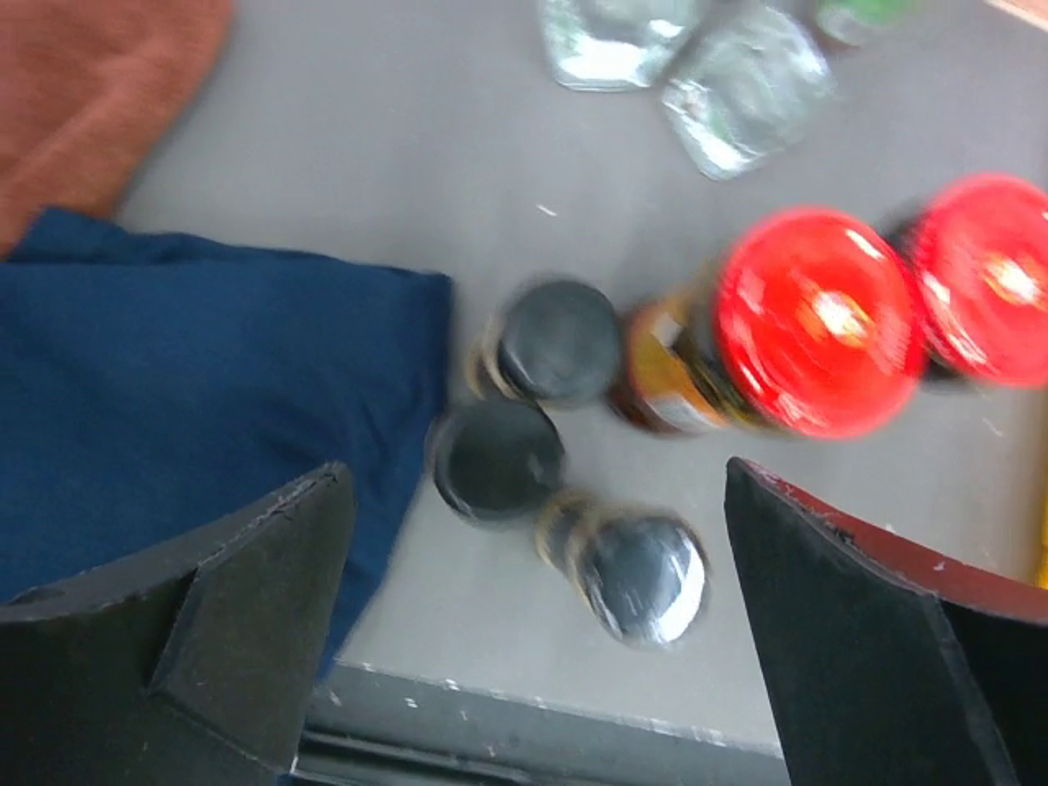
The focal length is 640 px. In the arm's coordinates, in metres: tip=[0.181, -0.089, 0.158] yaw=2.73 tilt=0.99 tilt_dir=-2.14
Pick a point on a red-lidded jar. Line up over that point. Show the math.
Red-lidded jar: pixel (973, 249)
Going straight down, the gripper lands at: (505, 472)
Error right in the picture: about 0.140 m
Error up in the picture: about 0.068 m
Picture right, in the arm's axes = (cos(yaw), sin(yaw)) = (cos(2.73), sin(2.73)) = (-0.916, 0.400)
Picture up, in the arm's axes = (-sin(yaw), cos(yaw)) = (-0.400, -0.916)
Move = error right * picture right + error up * picture up = 0.140 * (-0.916, 0.400) + 0.068 * (-0.400, -0.916) = (-0.155, -0.006) m
Goal = tip + move = (0.181, -0.089) + (-0.155, -0.006) = (0.026, -0.095) m
Length of the move = sqrt((-0.155)^2 + (-0.006)^2) = 0.155 m
Lined up before the move (within 0.02 m)? 0.155 >= 0.02, so no
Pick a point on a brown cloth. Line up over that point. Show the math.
Brown cloth: pixel (100, 74)
Going straight down, the gripper lands at: (505, 472)
Error right in the picture: about -0.155 m
Error up in the picture: about 0.162 m
Picture right, in the arm's axes = (cos(yaw), sin(yaw)) = (cos(2.73), sin(2.73)) = (-0.916, 0.400)
Picture up, in the arm's axes = (-sin(yaw), cos(yaw)) = (-0.400, -0.916)
Move = error right * picture right + error up * picture up = -0.155 * (-0.916, 0.400) + 0.162 * (-0.400, -0.916) = (0.077, -0.210) m
Goal = tip + move = (0.181, -0.089) + (0.077, -0.210) = (0.258, -0.299) m
Length of the move = sqrt(0.077^2 + (-0.210)^2) = 0.224 m
Lined up before the move (within 0.02 m)? 0.224 >= 0.02, so no
